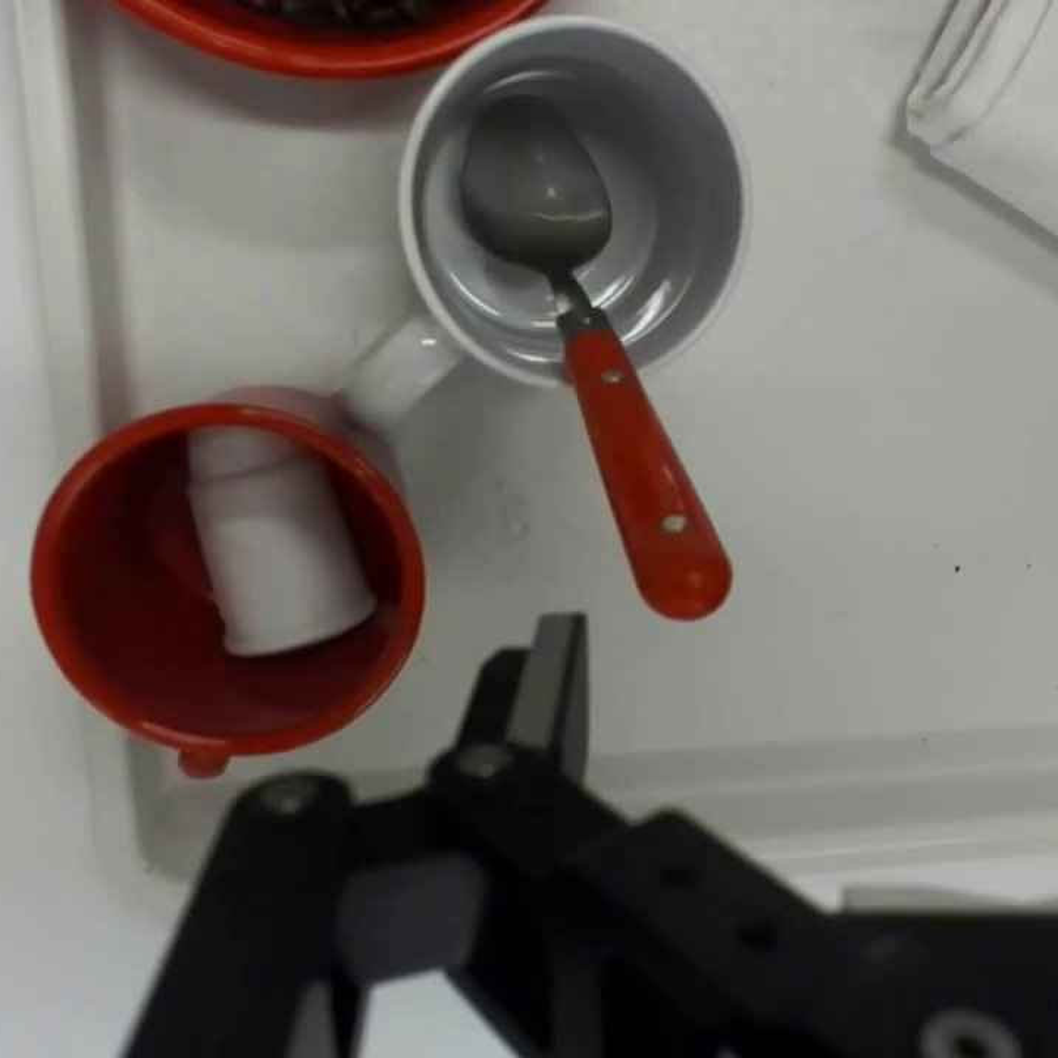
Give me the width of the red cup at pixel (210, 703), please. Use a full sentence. In reality, the red cup at pixel (210, 703) is 3.7 inches wide.
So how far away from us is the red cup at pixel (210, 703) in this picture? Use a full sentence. Looking through the camera, the red cup at pixel (210, 703) is about 11.6 inches away.
